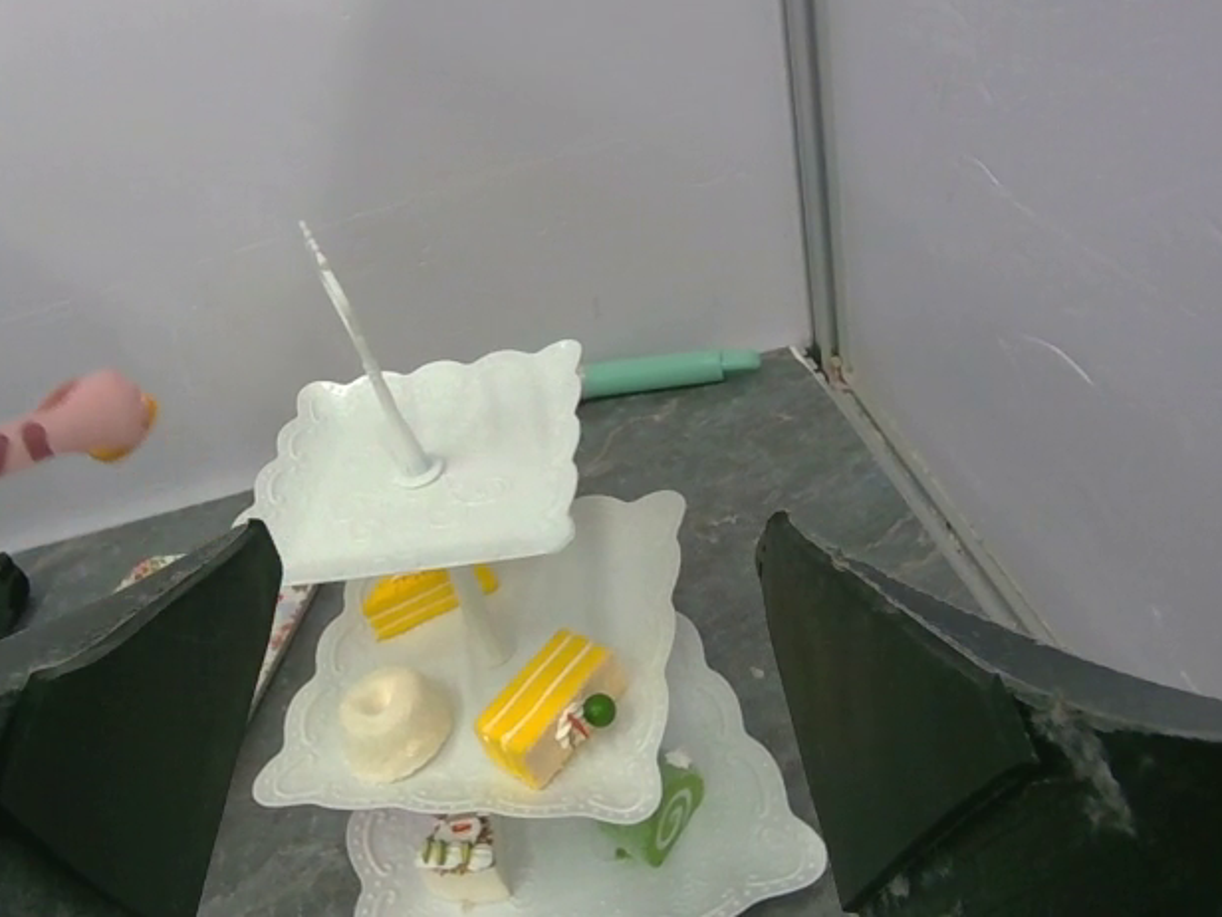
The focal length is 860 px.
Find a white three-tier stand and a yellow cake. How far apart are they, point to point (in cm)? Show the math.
White three-tier stand: at (415, 481), depth ≈ 37.0 cm
Yellow cake: at (556, 703), depth ≈ 37.5 cm
Offset in the image plane ≈ 11.5 cm
Depth offset = 37.5 − 37.0 = 0.5 cm
Total distance = √(offset in the image plane² + depth offset²) = √(11.5² + 0.5²) = 11.5 cm
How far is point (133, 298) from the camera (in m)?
0.81
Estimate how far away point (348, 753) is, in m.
0.41
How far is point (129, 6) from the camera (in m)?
0.68
